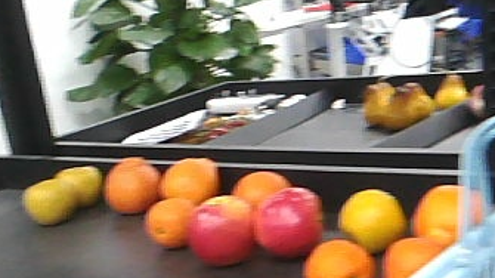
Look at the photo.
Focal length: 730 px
The lemon at 50,203 measures 9 centimeters across.
